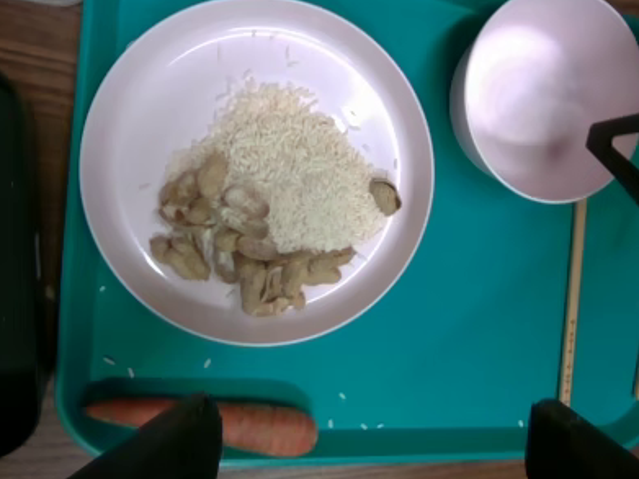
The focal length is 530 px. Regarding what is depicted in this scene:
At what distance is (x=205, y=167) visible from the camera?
0.285 metres

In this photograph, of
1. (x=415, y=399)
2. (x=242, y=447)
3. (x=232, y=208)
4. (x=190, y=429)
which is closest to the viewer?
(x=190, y=429)

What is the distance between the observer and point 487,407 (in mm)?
358

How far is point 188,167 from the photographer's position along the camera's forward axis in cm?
28.9

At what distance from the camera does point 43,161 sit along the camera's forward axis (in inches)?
11.39

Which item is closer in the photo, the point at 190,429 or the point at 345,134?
the point at 190,429

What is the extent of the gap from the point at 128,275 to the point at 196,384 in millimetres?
78

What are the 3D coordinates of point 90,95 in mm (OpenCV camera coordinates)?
(-113, -72, 277)

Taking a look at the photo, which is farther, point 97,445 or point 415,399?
point 415,399

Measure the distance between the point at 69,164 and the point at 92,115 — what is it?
3.1 cm

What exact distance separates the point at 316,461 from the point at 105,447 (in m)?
0.119

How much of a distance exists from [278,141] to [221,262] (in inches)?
2.86

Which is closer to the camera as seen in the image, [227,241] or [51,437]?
[227,241]

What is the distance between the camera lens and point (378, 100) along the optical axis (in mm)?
301

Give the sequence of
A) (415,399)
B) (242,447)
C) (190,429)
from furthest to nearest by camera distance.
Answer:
(415,399), (242,447), (190,429)

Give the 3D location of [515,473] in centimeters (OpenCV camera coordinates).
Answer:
(14.3, 17.1, 37.5)

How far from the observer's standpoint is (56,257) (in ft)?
0.977

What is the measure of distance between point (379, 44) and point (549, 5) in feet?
0.323

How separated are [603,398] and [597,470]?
36.9 centimetres

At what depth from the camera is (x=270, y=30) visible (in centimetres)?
28.6

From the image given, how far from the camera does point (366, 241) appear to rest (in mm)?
316

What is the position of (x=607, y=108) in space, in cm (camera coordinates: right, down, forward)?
(17.9, -8.1, 31.1)

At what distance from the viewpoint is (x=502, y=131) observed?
1.066 ft
